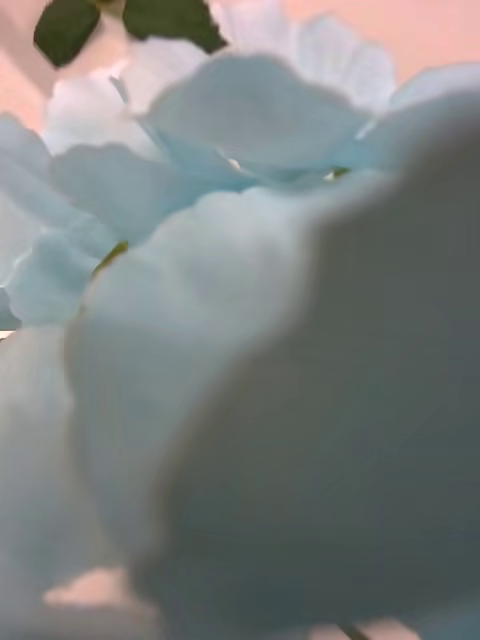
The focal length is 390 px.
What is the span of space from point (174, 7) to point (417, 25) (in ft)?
0.629

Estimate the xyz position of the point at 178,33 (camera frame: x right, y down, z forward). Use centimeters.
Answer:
(-4.2, -20.2, 27.3)

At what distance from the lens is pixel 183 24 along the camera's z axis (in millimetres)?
272

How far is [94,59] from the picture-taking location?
27.2 cm

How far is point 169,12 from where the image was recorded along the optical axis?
0.875ft

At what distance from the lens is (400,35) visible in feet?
1.005

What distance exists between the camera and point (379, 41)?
0.304 metres

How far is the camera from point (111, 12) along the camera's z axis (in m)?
0.268

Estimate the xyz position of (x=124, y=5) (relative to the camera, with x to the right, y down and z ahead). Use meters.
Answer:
(-0.077, -0.215, 0.264)

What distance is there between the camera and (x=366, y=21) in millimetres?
302

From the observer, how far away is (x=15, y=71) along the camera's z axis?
0.264 meters

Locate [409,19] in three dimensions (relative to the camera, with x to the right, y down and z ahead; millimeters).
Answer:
(136, -239, 307)

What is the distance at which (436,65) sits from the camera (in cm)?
31.0
